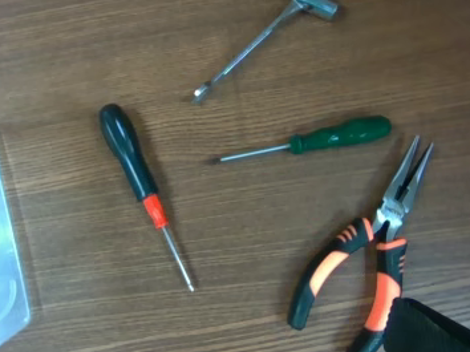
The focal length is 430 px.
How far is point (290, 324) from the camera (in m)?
0.295
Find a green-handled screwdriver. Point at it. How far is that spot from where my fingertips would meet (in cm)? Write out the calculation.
Where the fingertips would meet: pixel (174, 316), depth ≈ 9.5 cm
Green-handled screwdriver: pixel (360, 130), depth ≈ 30.9 cm
Ahead = object depth - fingertip depth = 30.9 - 9.5 = 21.4 cm
Right of the fingertips ≈ 13.3 cm
Down from the fingertips ≈ -5.4 cm
Straight-line distance = √(ahead² + right² + down²) = √(21.4² + 13.3² + (-5.4)²) = 25.8 cm
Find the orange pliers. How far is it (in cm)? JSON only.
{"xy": [363, 231], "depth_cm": 29.6}
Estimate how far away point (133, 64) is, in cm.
34.6
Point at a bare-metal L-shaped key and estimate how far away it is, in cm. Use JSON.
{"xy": [307, 1], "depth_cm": 33.7}
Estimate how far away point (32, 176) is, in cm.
33.2
